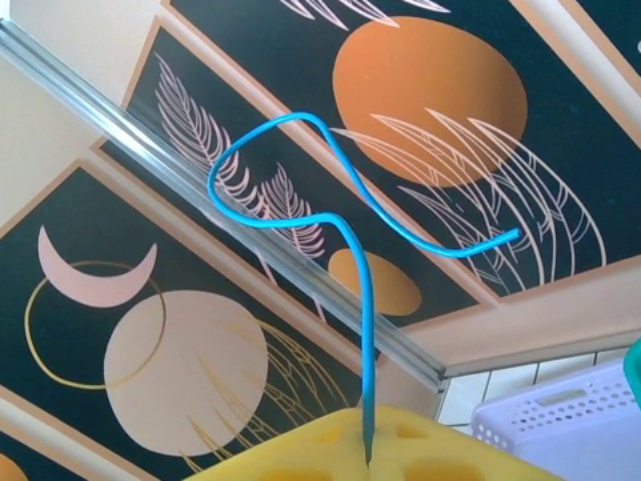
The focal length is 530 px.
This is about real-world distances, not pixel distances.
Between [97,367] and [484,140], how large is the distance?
0.605 metres

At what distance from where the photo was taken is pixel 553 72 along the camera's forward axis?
494 mm

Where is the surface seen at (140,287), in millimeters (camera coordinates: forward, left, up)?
(827, 275, -72)

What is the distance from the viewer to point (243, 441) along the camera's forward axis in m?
0.827

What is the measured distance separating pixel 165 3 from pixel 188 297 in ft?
1.420

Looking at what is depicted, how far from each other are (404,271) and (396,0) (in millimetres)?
445

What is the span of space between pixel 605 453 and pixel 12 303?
0.784 metres

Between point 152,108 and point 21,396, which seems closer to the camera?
point 21,396

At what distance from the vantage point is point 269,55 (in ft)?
2.107

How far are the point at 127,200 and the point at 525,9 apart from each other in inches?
25.46

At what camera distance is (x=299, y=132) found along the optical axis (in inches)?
28.37

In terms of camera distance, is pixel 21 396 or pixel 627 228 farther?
pixel 21 396

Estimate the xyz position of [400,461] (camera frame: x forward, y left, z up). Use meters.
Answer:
(0.070, -0.011, -0.030)

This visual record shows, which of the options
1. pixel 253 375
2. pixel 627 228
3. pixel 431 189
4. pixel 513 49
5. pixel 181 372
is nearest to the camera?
pixel 513 49

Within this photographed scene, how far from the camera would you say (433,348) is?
0.989m

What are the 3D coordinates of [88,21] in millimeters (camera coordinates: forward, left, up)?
(747, 320, 303)

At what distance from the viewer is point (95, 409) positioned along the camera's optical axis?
2.439ft

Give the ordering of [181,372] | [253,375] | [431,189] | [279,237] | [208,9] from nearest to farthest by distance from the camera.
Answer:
[208,9], [431,189], [181,372], [253,375], [279,237]

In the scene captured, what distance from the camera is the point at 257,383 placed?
0.869 metres

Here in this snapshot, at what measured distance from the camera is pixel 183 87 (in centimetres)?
75.9

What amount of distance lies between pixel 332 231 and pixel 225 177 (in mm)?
197

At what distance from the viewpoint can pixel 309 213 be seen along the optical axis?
0.850 m

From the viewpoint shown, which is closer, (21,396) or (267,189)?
(21,396)
